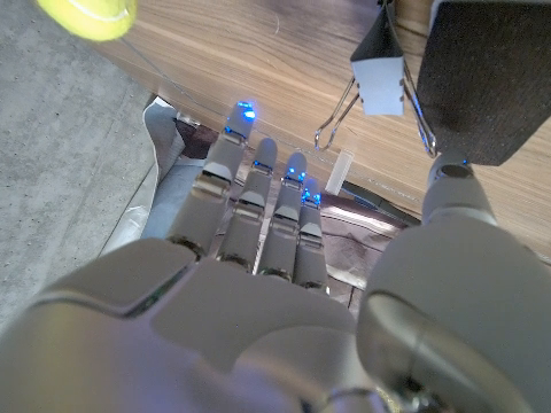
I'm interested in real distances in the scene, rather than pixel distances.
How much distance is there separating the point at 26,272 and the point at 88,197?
8.23 inches

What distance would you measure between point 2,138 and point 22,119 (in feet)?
0.15

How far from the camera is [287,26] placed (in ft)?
0.61

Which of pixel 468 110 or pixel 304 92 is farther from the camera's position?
pixel 304 92

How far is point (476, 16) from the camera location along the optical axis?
0.282 ft

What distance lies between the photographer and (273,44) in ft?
0.71

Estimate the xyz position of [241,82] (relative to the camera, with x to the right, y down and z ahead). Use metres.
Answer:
(-0.041, -0.145, 0.333)

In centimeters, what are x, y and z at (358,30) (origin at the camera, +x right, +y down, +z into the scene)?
(5.1, -9.9, 15.4)

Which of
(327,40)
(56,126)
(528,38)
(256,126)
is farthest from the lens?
(56,126)

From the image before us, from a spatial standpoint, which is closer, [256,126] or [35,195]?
[256,126]

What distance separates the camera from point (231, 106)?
46.5 cm

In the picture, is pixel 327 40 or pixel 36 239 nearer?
pixel 327 40

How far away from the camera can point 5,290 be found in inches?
25.67

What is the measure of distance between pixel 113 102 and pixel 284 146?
463 mm

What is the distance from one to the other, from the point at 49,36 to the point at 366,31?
2.140ft

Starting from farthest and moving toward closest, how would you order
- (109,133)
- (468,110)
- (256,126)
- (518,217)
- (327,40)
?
1. (109,133)
2. (256,126)
3. (518,217)
4. (327,40)
5. (468,110)

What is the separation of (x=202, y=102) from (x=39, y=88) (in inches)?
12.25

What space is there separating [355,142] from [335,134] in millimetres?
28

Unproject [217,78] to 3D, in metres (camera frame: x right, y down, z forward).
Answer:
(-0.078, -0.163, 0.367)

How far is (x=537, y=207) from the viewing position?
23.8cm

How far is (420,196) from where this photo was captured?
409 mm

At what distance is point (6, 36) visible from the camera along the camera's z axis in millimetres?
492

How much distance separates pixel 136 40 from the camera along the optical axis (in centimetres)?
39.4
